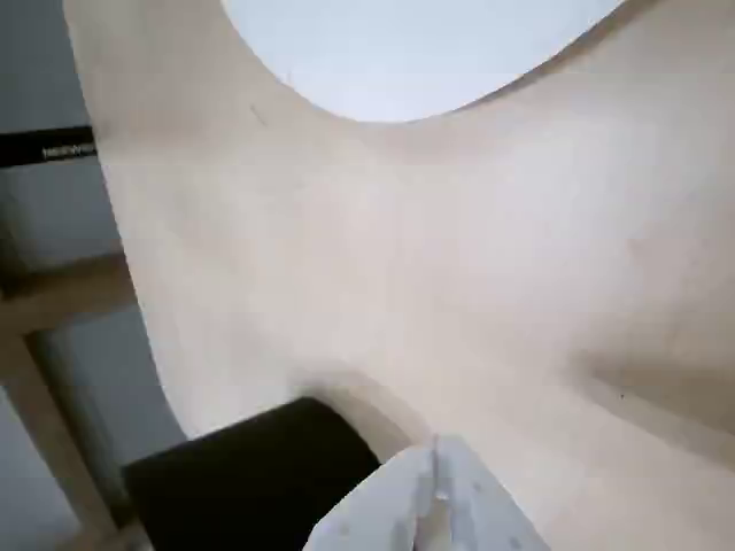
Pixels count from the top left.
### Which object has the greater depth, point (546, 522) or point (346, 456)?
I think point (346, 456).

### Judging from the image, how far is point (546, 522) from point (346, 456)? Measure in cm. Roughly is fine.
My estimate is 9 cm.

